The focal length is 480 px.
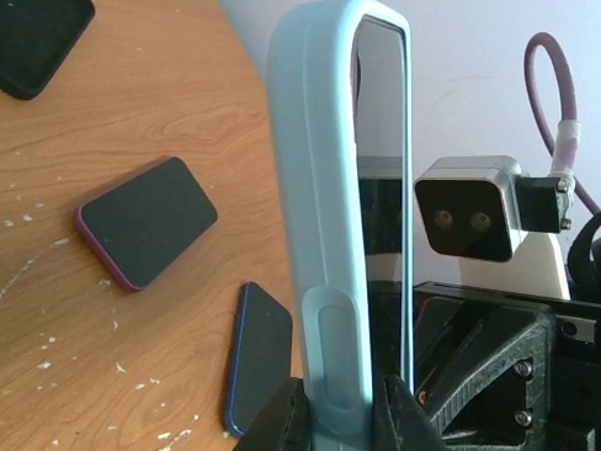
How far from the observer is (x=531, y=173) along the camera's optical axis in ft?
2.190

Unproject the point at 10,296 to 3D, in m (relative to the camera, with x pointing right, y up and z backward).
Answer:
(-0.160, -0.039, -0.276)

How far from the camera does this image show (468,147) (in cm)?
68.7

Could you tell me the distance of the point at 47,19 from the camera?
38.9cm

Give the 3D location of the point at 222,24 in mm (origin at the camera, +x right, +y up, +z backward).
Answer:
(-110, 285, -692)

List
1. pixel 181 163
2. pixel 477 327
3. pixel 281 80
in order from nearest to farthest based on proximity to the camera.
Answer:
pixel 281 80
pixel 477 327
pixel 181 163

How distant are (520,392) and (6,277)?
0.889 ft

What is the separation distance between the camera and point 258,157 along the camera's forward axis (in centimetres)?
60.4

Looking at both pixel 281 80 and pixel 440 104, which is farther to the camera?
pixel 440 104

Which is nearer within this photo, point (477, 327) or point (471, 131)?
point (477, 327)

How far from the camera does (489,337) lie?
177 millimetres

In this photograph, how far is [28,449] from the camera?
249 mm

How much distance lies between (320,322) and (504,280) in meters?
0.173

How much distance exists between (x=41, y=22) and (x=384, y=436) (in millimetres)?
422

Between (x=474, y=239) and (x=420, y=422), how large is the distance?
146 mm

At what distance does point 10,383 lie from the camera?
0.256 m

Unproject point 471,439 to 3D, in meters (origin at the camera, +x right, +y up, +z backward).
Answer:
(0.065, -0.081, -0.177)

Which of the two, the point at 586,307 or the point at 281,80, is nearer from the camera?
the point at 281,80

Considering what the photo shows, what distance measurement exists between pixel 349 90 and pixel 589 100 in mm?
691

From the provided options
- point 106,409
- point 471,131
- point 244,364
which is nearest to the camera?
point 106,409

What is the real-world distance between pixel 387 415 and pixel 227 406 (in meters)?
0.322

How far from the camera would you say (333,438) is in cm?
7.8

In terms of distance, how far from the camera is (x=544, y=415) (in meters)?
0.189
